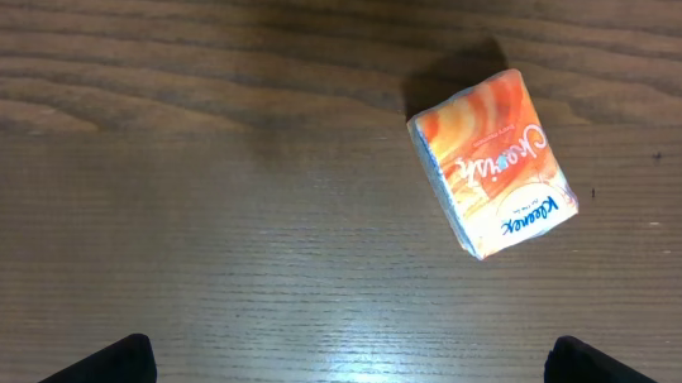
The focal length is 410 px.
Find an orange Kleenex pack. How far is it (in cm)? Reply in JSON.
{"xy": [505, 195], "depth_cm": 18.2}
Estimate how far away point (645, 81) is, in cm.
20.7
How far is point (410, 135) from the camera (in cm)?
20.8
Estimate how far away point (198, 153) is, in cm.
20.7
